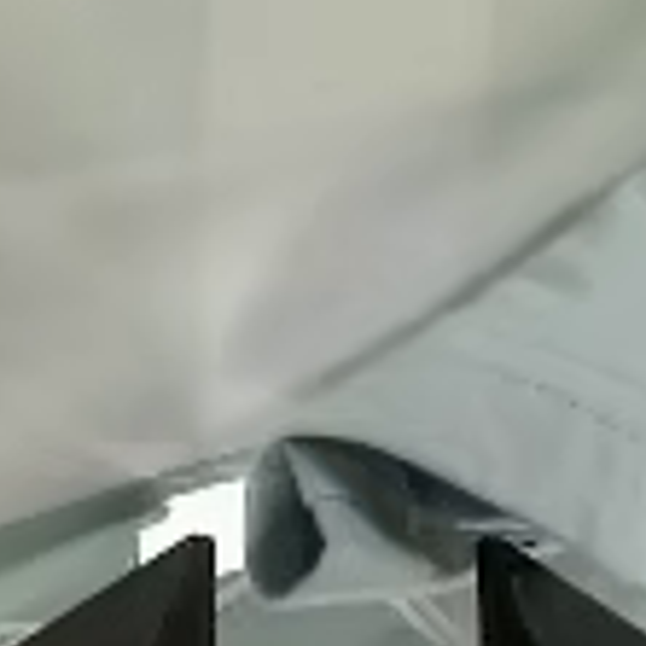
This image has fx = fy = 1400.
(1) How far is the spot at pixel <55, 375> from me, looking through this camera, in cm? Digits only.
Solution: 15.1
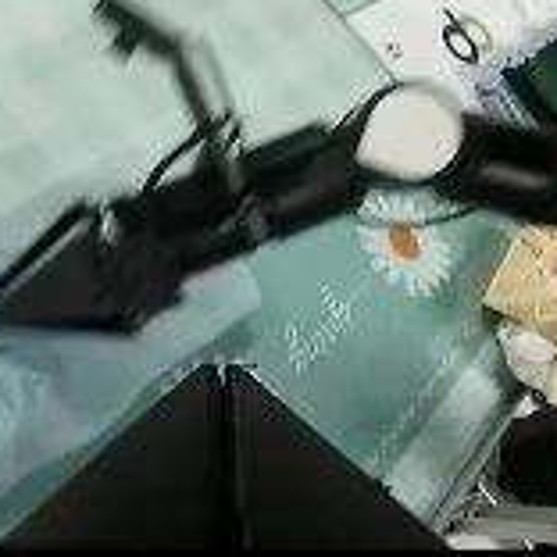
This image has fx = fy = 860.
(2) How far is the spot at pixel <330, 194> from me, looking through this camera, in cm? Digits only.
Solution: 49.7
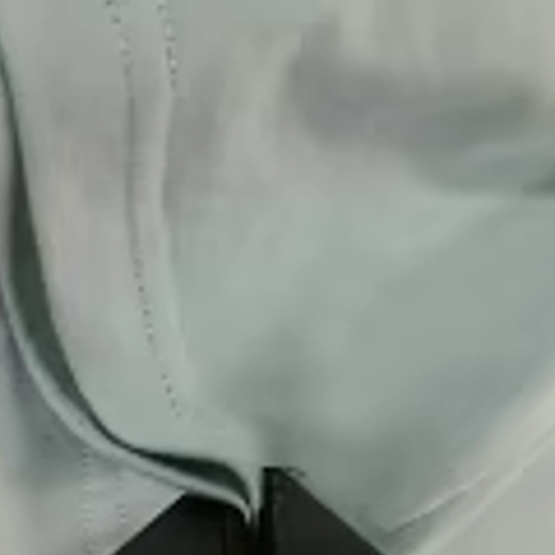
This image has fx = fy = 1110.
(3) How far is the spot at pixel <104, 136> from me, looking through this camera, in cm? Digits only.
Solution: 16.6
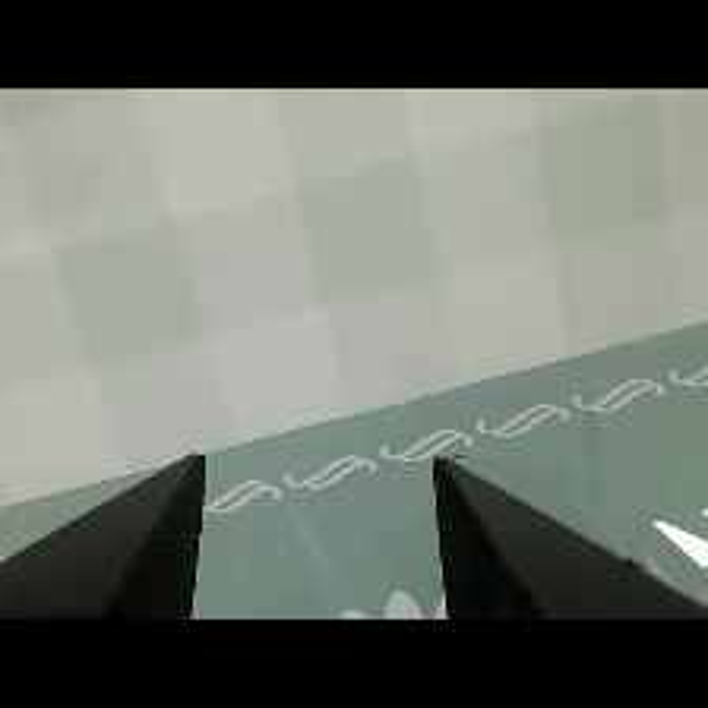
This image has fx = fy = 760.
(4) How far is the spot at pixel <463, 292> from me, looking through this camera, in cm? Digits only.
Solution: 25.3
